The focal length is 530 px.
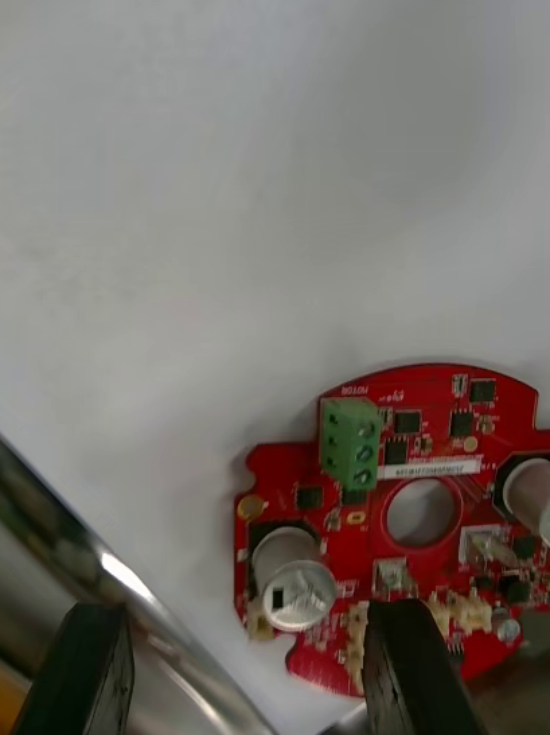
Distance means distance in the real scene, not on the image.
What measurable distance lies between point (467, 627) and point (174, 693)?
0.08 m

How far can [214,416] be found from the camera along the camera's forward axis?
11.8 centimetres

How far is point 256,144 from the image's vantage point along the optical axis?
99 millimetres

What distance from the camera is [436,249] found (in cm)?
11.3

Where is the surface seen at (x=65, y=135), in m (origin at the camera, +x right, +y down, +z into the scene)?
(-0.037, -0.041, 0.092)

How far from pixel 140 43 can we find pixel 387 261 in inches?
2.43

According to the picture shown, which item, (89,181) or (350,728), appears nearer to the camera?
(89,181)

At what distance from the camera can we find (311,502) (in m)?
0.12

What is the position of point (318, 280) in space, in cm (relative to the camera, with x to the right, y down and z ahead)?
(0.9, -1.8, 11.1)

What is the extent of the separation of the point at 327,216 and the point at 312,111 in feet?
0.06

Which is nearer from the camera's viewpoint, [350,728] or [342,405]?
[342,405]

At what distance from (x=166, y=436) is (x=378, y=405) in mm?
49

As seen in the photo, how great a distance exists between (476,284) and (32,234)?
3.63 inches

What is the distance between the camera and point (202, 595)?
0.446 feet

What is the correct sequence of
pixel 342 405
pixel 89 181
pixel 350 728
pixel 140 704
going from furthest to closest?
pixel 350 728 → pixel 140 704 → pixel 342 405 → pixel 89 181

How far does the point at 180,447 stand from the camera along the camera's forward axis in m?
0.12

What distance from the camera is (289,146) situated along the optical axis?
0.328 ft

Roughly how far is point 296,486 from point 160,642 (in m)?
0.06

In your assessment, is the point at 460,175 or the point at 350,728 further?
the point at 350,728

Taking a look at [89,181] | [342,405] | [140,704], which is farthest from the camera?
[140,704]

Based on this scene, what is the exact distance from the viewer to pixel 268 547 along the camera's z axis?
0.386ft

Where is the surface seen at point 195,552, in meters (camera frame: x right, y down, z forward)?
(-0.020, 0.046, 0.130)

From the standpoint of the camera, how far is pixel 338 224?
0.351ft
